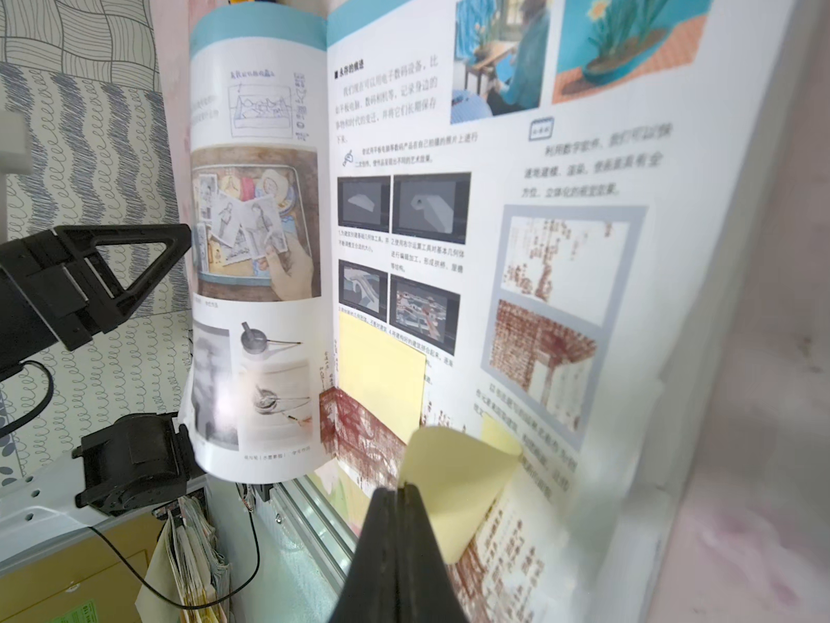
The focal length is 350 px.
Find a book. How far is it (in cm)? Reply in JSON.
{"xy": [474, 183], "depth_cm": 13.2}
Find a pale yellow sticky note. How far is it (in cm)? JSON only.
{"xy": [381, 368], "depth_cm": 19.6}
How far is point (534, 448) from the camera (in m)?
0.131
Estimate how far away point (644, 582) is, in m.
0.109
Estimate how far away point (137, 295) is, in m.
0.235
